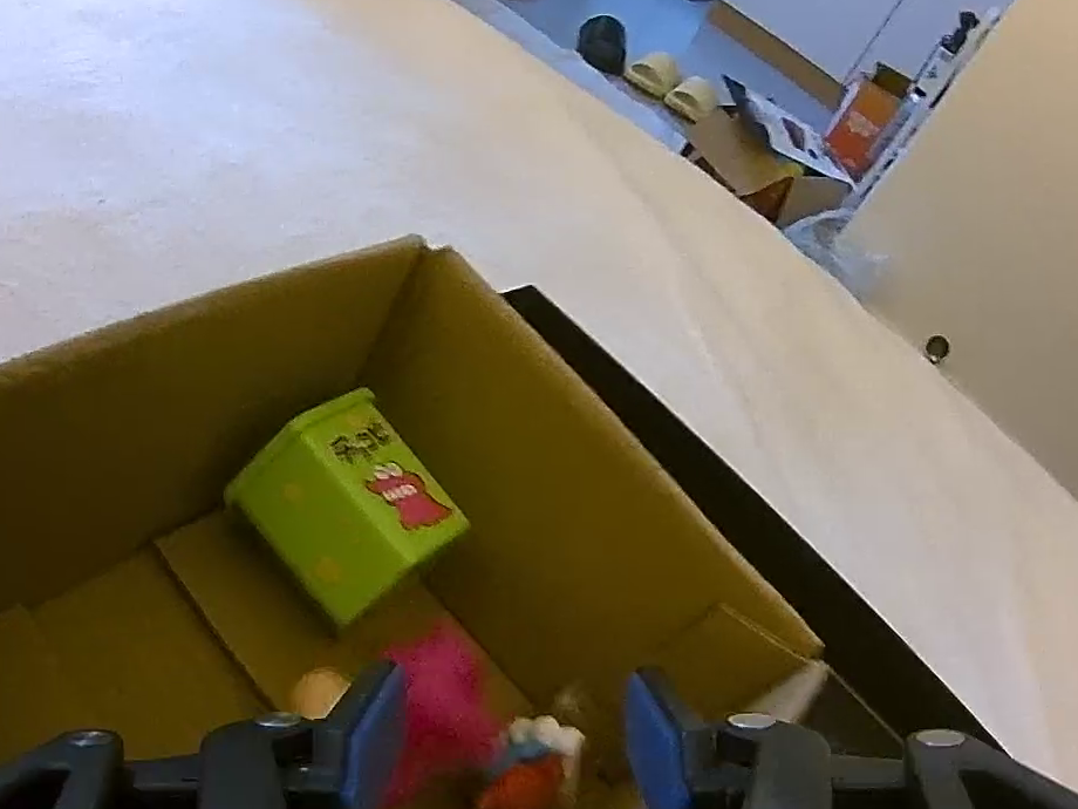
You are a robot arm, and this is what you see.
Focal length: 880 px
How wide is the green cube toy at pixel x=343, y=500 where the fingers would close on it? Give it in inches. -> 1.8 in
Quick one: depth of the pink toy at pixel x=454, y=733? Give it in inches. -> 8.6 in
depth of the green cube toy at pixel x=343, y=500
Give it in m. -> 0.215 m
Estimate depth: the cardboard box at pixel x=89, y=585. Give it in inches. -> 8.6 in
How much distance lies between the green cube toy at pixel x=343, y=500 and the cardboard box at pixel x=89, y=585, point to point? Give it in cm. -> 7.7 cm
